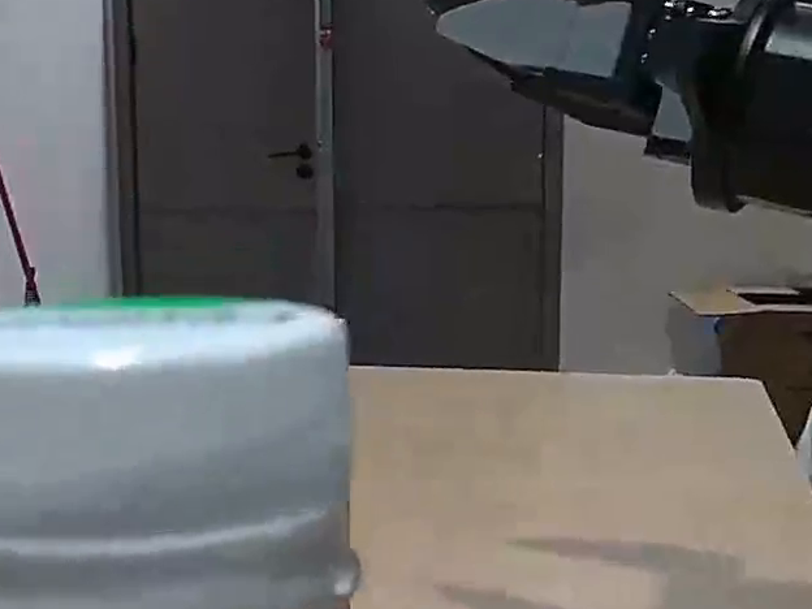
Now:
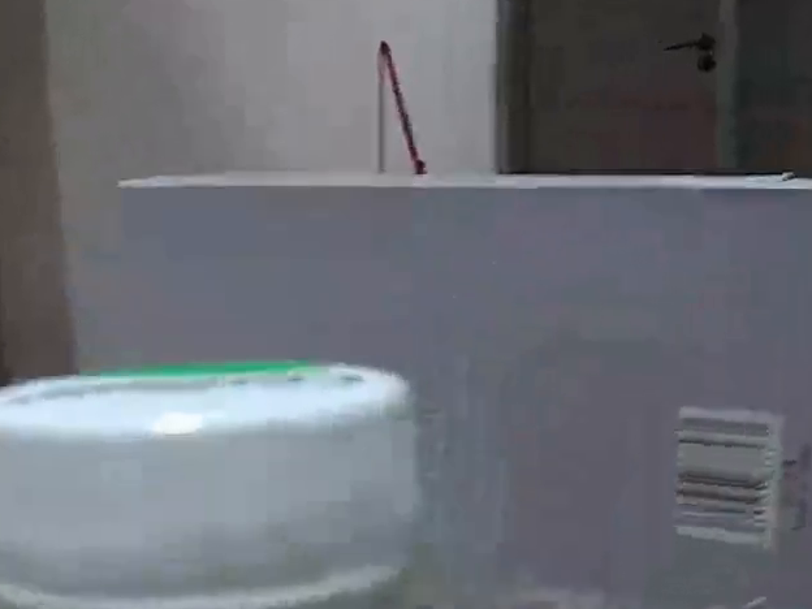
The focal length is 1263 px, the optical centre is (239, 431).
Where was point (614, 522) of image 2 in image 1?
out of view
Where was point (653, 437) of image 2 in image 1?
out of view
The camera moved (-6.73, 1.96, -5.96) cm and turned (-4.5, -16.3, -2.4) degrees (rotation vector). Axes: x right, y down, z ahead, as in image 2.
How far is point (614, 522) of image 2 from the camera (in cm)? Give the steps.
Match in image 1: out of view, so can't triangulate
Depth ≈ 36.7 cm
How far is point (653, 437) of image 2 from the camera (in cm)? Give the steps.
Match in image 1: out of view, so can't triangulate
Depth ≈ 35.6 cm
